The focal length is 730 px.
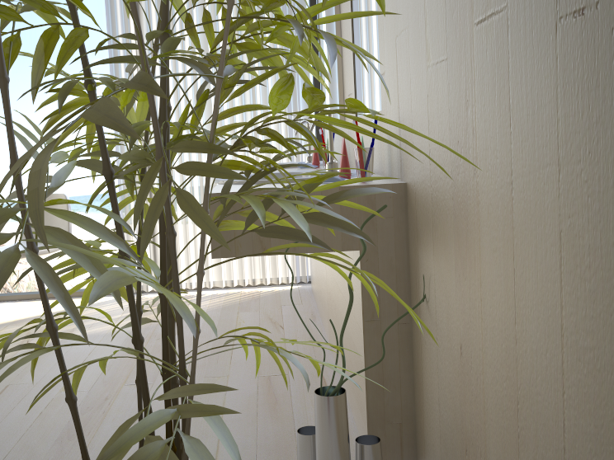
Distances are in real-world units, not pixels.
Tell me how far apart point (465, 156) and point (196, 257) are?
10.6 ft

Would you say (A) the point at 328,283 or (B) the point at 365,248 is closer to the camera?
(B) the point at 365,248

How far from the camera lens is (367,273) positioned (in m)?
0.87

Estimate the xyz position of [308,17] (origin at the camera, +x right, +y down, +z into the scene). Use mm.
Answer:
(1, -237, 806)

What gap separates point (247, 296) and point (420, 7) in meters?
2.88

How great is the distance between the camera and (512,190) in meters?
1.13

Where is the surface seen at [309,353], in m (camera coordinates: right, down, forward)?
(0.01, 0.52, 3.12)

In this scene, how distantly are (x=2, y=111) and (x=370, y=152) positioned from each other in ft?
43.8

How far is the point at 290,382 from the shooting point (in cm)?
276

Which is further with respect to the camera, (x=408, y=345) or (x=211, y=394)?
(x=211, y=394)

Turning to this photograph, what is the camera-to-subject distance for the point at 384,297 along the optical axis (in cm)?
199

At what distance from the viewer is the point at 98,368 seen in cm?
305

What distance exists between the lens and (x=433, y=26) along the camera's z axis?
5.10ft

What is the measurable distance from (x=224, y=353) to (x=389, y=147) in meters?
1.39

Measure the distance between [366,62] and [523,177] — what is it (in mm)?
1608

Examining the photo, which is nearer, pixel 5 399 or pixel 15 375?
pixel 5 399

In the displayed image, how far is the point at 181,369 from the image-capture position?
841 mm

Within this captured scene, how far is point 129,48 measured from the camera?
75 centimetres

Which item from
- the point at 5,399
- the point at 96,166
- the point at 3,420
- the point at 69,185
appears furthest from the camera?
the point at 69,185

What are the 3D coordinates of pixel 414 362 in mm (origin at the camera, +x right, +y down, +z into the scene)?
(291, 358, 2000)

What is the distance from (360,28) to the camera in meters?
2.69

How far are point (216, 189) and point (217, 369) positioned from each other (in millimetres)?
1100

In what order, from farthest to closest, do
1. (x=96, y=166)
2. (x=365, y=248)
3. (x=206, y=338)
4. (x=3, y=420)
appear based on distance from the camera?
(x=206, y=338)
(x=3, y=420)
(x=365, y=248)
(x=96, y=166)
